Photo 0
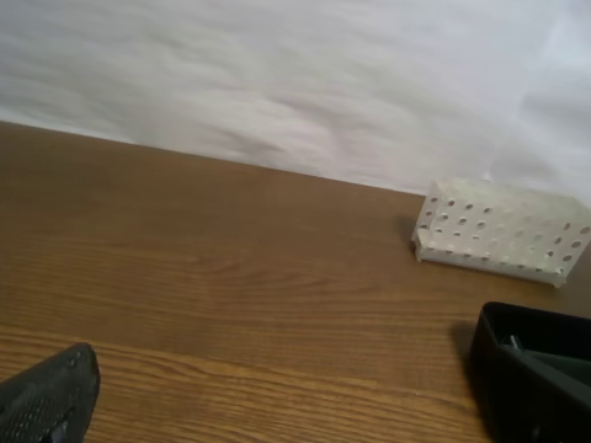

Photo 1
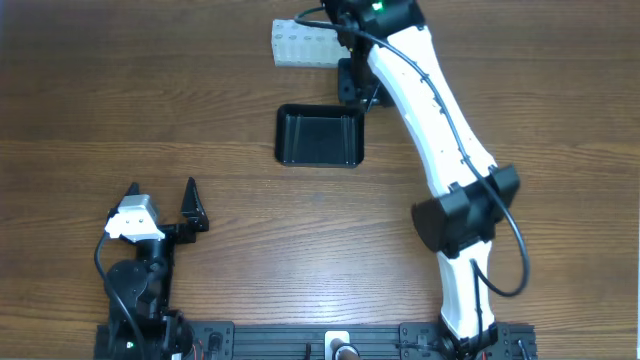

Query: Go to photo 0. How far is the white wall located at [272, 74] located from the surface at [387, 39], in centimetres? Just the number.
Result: 16
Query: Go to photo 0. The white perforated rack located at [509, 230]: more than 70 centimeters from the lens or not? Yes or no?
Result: no
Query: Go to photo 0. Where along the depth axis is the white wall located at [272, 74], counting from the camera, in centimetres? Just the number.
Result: 57
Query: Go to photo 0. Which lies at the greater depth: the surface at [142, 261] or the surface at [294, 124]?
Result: surface at [294, 124]
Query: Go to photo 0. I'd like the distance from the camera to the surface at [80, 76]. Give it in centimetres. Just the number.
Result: 59
